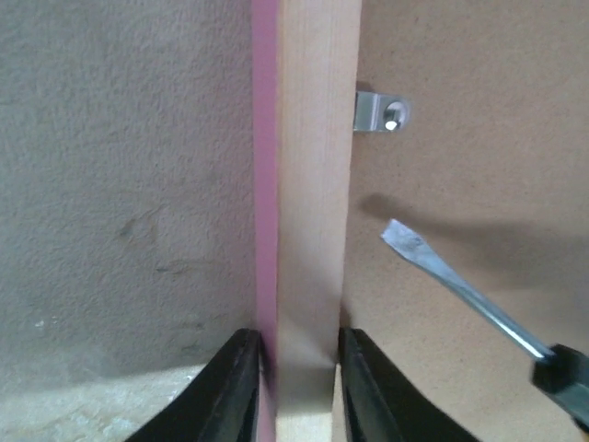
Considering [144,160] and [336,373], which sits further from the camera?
[336,373]

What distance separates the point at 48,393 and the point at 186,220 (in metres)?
0.054

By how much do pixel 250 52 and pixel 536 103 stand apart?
0.248ft

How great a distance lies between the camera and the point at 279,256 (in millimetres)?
71

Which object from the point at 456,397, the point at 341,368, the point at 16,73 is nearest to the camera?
the point at 16,73

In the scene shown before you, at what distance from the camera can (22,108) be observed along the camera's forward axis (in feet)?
0.216

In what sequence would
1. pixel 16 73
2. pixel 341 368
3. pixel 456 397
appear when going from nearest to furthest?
pixel 16 73, pixel 341 368, pixel 456 397

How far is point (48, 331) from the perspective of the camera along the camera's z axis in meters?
0.080

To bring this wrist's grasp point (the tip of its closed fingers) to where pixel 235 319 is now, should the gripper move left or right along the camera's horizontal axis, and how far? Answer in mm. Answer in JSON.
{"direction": "left", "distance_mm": 17}

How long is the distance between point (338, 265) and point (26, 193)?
64mm

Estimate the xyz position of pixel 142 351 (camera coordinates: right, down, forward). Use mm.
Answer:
(-38, 32, 89)

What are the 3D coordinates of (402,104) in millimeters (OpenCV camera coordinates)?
(24, -26, 79)

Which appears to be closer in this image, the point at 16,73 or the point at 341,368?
the point at 16,73

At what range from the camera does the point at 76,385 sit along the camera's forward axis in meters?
0.087

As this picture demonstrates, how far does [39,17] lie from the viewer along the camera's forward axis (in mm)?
63

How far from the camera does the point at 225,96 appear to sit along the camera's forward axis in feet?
0.250

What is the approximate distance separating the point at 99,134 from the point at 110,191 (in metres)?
0.012

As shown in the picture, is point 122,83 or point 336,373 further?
point 336,373

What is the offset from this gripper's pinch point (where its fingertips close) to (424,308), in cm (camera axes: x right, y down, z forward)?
(3.5, -0.9, 0.7)

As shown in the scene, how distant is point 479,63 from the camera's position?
85 millimetres

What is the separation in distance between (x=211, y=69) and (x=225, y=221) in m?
0.033

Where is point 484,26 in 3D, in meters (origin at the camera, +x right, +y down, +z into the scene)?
(0.044, -0.045, 0.082)

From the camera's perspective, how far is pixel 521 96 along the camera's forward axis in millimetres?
92

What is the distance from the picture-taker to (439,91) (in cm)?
8.4

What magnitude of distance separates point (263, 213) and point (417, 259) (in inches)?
1.35

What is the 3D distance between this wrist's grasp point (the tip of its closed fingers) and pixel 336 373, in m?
0.012

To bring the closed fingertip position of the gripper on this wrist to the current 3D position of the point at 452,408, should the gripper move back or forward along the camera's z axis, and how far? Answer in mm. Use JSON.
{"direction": "forward", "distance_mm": 24}
